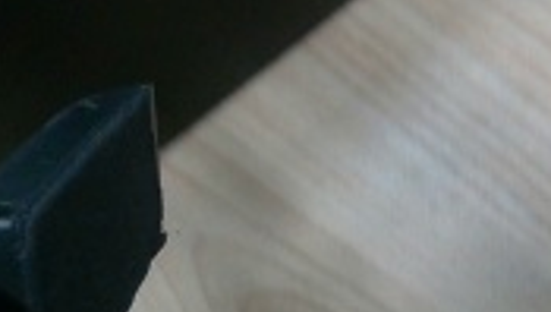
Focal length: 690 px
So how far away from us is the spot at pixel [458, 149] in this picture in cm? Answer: 13.7
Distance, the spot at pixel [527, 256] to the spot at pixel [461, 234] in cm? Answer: 1.3
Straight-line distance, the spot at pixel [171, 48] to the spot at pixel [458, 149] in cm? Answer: 6.0
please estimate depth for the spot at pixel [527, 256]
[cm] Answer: 12.4
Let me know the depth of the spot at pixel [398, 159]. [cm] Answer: 13.8
